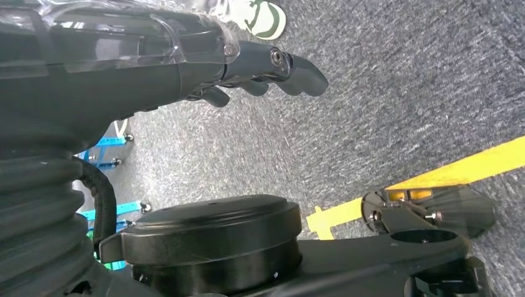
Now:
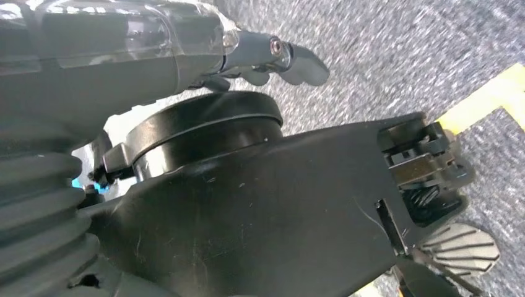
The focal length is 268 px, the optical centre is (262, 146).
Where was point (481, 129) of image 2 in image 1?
[515, 178]
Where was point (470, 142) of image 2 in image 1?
[499, 190]
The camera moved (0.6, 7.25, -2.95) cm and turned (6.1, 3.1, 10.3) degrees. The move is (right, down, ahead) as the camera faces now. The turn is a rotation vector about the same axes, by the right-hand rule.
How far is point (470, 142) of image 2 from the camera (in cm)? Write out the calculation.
In image 1: (499, 190)
Lens distortion: small
Corrected for the turn = (499, 190) rotated by (-6.1, -3.1, -10.3) degrees = (484, 176)
Parallax in y = 176 - 142 = 34 px
Pixels from centre = 176 - 146 = 30 px
Depth = (focal length * move down - pixels from centre * move ahead) / parallax = (268 * 7.25 - 30 * (-2.95)) / 34 = (1943 - (-88.5)) / 34 = 2031.5 / 34 = 59.8 cm
